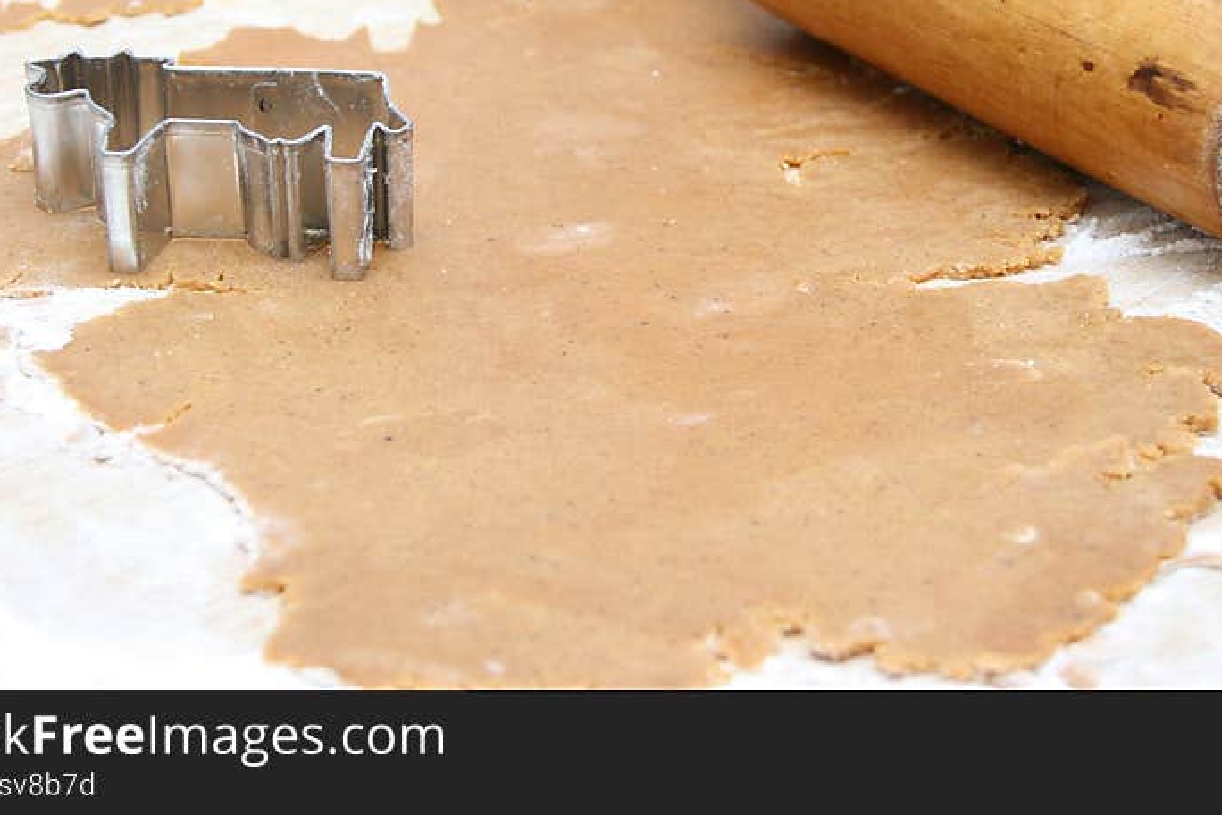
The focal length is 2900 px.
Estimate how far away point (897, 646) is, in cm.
45.2
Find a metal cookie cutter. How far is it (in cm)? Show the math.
Position in the image: (222, 156)
Edge pixels: (33, 131), (411, 181)
Size in the image = √((411 − 33)² + (181 − 131)²) = 381 px
True size ≈ 7.1 cm
Depth = focal length × true size / size in the image = 2900 × 7.1 / 381 = 54.0 cm
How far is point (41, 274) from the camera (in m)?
0.529
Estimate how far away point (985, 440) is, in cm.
49.0
